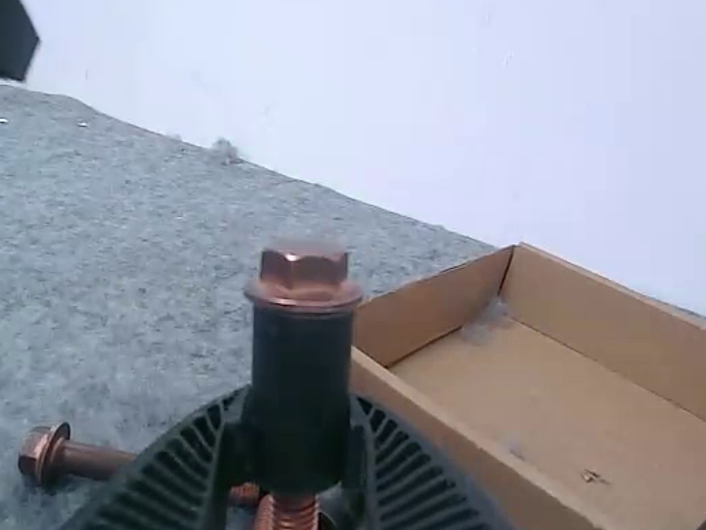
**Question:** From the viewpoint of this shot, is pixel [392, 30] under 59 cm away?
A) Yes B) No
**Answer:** A)

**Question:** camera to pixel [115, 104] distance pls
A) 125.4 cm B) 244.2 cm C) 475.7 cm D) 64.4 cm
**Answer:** D)

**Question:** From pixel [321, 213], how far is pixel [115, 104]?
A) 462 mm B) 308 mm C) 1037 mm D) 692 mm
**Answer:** B)

